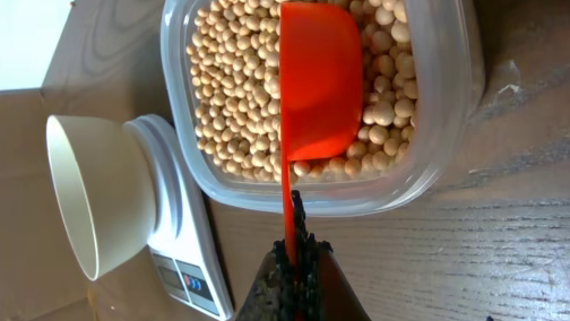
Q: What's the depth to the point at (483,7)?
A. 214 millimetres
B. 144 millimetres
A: B
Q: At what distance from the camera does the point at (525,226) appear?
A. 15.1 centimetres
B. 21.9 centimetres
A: A
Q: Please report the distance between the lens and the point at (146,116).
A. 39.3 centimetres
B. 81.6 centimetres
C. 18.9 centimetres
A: A
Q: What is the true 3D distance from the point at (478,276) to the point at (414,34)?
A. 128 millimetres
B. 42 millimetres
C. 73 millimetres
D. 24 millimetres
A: A
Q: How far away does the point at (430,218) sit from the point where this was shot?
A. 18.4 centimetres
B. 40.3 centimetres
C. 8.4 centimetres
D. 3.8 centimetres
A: A
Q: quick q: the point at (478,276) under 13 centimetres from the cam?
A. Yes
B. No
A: B
